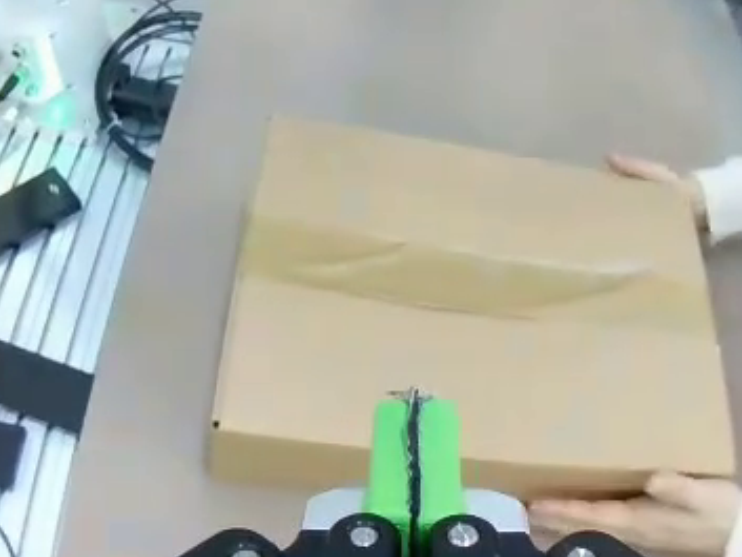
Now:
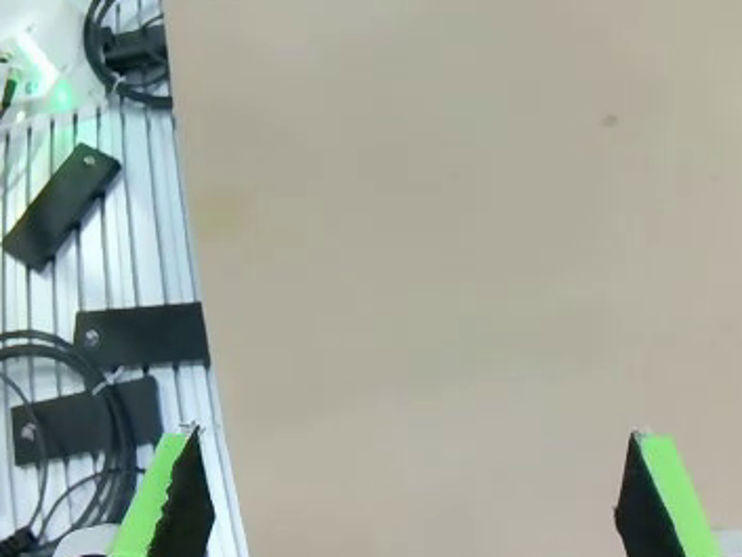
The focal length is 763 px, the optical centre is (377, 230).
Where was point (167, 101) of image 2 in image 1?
[149, 163]
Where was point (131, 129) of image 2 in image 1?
[106, 175]
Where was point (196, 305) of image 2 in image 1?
[90, 377]
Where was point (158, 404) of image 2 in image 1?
[19, 456]
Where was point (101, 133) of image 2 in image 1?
[77, 166]
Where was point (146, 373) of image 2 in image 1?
[19, 421]
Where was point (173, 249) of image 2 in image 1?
[94, 310]
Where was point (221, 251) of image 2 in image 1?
[131, 351]
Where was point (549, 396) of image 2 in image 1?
out of view
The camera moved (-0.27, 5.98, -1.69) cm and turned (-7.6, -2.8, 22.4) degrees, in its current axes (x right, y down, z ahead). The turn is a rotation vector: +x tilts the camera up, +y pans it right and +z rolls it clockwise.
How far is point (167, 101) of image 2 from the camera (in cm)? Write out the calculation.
In image 1: (149, 163)
Lens distortion: too large to triangulate
Estimated depth ≈ 82.8 cm
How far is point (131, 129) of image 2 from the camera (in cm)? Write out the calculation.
In image 1: (106, 175)
Lens distortion: too large to triangulate
Estimated depth ≈ 83.1 cm
